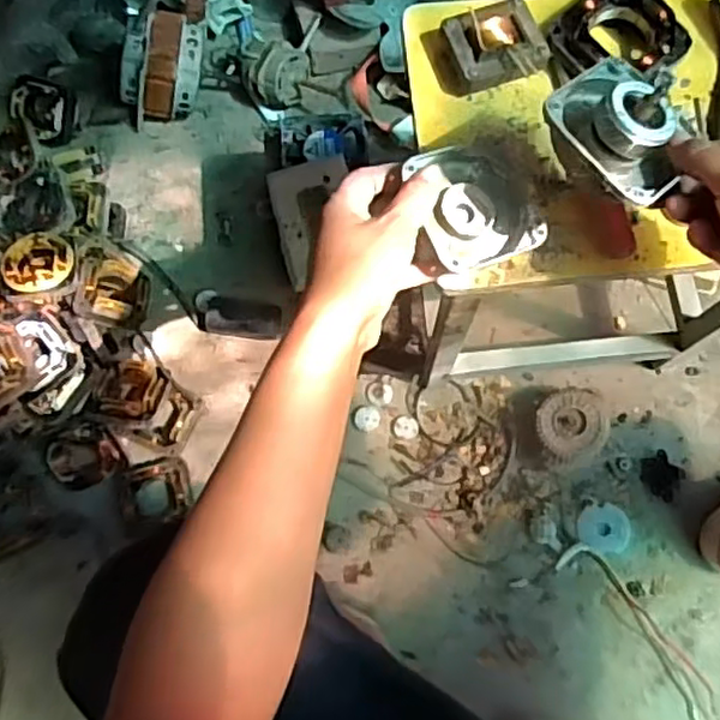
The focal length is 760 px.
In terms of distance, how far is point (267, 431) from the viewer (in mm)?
394

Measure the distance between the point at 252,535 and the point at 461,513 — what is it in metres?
0.552

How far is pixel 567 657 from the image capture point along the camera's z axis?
2.811 ft

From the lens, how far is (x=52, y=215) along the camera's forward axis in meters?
0.914

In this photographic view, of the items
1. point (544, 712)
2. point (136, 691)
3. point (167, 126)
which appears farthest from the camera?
point (167, 126)

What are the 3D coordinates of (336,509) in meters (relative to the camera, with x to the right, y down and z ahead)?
(-0.027, 0.172, 0.908)

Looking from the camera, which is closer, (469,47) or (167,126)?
(469,47)

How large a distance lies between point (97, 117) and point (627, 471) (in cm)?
84.7

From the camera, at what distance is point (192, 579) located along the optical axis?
0.375 meters

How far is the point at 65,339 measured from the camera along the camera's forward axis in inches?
34.60

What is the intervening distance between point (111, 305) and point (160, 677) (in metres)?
0.598

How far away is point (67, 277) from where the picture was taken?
894mm

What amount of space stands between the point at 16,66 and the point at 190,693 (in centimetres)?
95.2

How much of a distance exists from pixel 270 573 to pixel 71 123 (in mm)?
831

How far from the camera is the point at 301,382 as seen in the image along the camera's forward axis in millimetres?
399

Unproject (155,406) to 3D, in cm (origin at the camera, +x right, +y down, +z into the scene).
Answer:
(-23.5, 5.0, 89.0)

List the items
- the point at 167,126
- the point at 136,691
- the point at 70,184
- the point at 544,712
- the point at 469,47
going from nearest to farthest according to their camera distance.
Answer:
the point at 136,691 < the point at 469,47 < the point at 544,712 < the point at 70,184 < the point at 167,126

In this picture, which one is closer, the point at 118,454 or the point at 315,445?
the point at 315,445

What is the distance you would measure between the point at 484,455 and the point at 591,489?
0.130 metres

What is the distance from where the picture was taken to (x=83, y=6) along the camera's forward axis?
102.4cm

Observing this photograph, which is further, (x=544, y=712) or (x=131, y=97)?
(x=131, y=97)

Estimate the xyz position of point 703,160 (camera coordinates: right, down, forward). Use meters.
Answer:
(0.186, -0.108, 0.394)

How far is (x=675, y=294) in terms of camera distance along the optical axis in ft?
2.738
